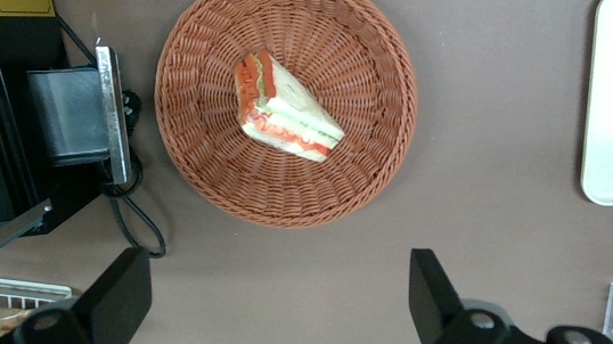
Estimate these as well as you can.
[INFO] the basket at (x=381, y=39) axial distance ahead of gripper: 32.8 centimeters.
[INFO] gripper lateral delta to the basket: Right 8.3 centimeters.
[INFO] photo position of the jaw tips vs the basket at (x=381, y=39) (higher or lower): Lower.
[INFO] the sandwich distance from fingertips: 26.5 centimeters.
